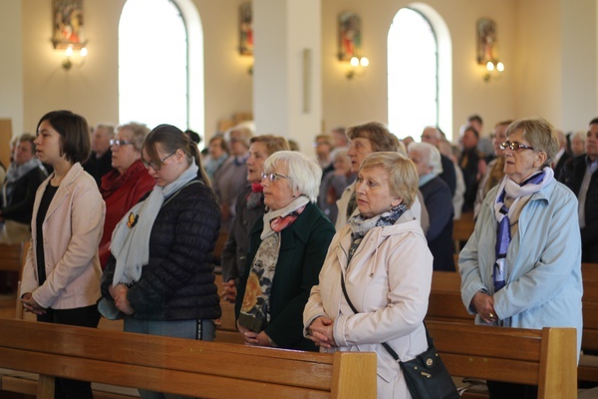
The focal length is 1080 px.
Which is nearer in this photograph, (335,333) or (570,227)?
(335,333)

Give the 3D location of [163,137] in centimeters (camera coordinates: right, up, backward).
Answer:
(-55, 25, -436)

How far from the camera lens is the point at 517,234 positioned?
13.9ft

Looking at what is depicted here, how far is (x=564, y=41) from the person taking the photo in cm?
1469

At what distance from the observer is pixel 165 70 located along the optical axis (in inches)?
740

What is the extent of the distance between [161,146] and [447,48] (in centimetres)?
1848

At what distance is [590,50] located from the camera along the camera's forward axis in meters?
14.4

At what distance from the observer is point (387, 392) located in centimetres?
344

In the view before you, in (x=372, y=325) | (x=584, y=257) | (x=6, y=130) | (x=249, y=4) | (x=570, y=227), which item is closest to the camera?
(x=372, y=325)

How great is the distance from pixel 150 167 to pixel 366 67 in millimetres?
16695

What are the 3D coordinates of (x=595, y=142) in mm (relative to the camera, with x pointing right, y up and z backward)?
(1878, 363, -6850)

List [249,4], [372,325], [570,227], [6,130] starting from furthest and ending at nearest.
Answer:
[249,4]
[6,130]
[570,227]
[372,325]

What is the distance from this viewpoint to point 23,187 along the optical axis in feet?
27.8

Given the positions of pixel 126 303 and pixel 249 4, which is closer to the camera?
pixel 126 303

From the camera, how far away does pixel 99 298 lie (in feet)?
15.6

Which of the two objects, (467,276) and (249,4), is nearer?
(467,276)

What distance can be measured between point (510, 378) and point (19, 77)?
12.8 m

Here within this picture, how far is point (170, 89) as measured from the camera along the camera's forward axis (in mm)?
18884

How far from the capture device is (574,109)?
14.5m

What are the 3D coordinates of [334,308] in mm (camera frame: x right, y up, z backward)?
(117, -360, -3551)

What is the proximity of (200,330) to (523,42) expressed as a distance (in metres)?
20.3

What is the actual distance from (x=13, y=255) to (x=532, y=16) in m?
17.7

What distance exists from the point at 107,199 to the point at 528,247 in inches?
88.5
